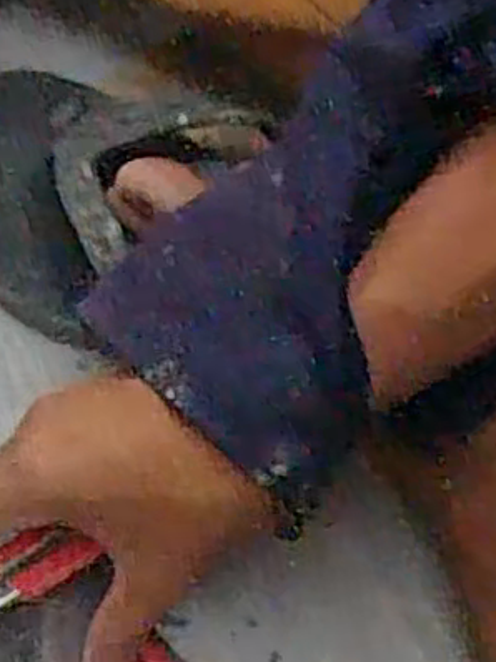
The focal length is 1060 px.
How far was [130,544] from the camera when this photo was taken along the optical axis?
14.31 inches

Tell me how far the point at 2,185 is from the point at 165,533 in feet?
0.530

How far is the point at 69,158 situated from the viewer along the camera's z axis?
0.423 meters

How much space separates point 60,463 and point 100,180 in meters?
0.119

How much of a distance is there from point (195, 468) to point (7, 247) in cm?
13.1

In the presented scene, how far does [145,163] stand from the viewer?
401 millimetres

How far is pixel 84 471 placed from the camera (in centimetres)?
35.4

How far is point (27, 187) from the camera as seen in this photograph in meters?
0.424

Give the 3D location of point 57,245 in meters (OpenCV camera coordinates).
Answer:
(-0.076, -0.034, 0.414)

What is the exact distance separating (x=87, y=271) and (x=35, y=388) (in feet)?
0.217

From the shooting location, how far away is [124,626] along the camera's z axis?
37.9cm

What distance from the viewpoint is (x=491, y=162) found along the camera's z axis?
13.91 inches

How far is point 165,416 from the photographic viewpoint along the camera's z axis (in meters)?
0.361

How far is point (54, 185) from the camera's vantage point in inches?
16.63

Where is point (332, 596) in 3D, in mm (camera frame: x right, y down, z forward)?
(35, 111, 443)

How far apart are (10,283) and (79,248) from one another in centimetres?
3.2

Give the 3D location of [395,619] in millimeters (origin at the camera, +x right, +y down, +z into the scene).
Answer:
(60, 120, 442)

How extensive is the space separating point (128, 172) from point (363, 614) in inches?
8.08
